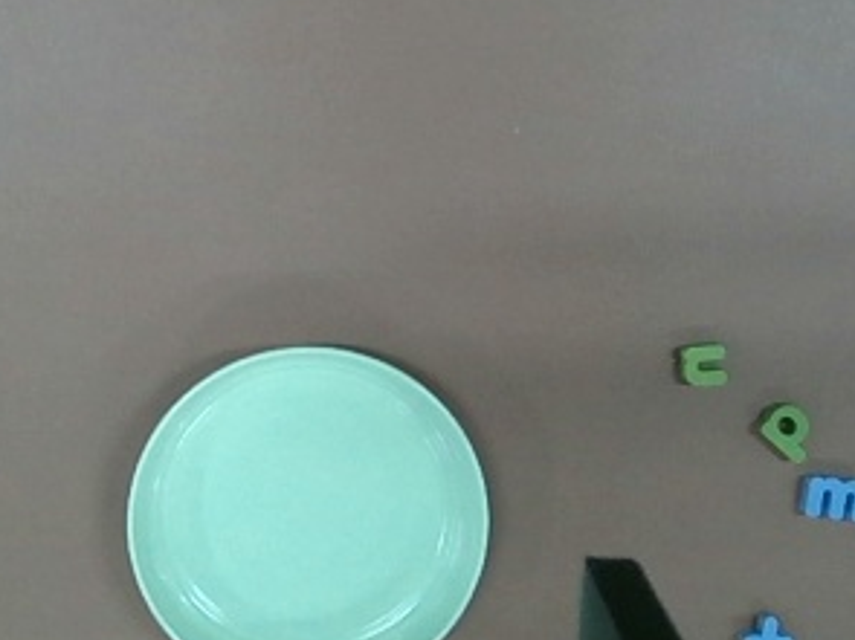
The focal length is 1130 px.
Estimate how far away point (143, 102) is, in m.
0.628
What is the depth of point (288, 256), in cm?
63.6
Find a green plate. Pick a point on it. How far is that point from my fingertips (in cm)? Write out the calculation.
Where the fingertips would meet: at (248, 622), depth ≈ 16.4 cm
Green plate: at (308, 516), depth ≈ 64.1 cm
Forward = object depth - fingertip depth = 64.1 - 16.4 = 47.7 cm
Right of the fingertips ≈ 0.4 cm
Down from the fingertips ≈ 12.0 cm
Straight-line distance = √(forward² + right² + down²) = √(47.7² + 0.4² + 12.0²) = 49.2 cm
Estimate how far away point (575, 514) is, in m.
0.649
